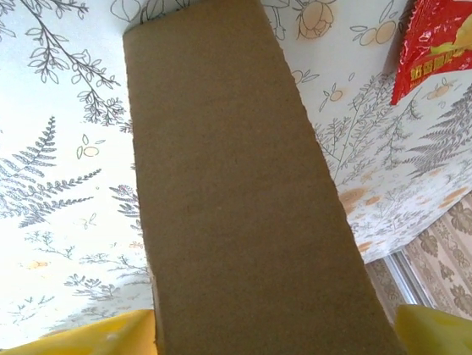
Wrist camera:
**Question:** Need the left-right offset of the red snack packet wrt the fingertips. [centimeters]
**Answer:** 9.1cm right

**Question:** what depth is the red snack packet at
[centimeters]
**Answer:** 16.5cm

**Question:** How far is the red snack packet displaced vertically from the end effector's aim, in the end effector frame, in centimeters?
**Answer:** 7.6cm up

